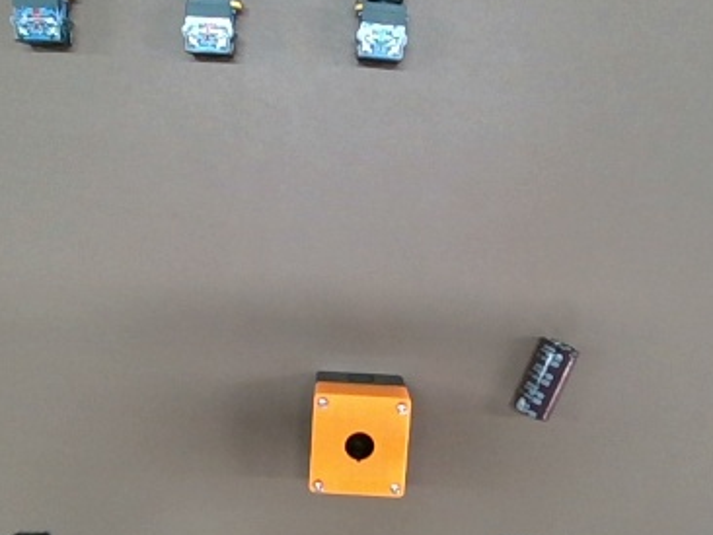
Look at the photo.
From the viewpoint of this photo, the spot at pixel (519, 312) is 62cm away.
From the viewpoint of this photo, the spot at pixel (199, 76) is 58cm away.
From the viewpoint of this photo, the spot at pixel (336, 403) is 56cm away.
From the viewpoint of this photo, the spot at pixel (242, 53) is 58cm away.
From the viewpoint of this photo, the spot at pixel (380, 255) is 60cm away.
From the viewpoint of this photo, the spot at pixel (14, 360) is 61cm away.
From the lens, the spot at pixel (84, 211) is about 59cm away.
